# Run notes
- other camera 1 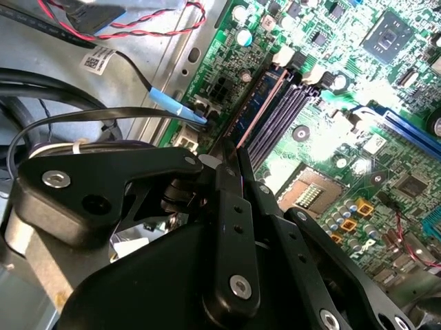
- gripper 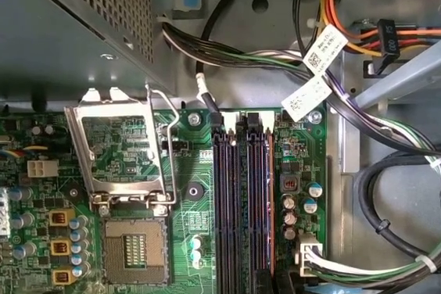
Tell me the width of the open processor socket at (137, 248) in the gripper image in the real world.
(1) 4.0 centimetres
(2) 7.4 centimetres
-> (1) 4.0 centimetres
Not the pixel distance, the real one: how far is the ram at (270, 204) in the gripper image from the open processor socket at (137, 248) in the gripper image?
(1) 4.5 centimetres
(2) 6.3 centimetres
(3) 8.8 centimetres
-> (3) 8.8 centimetres
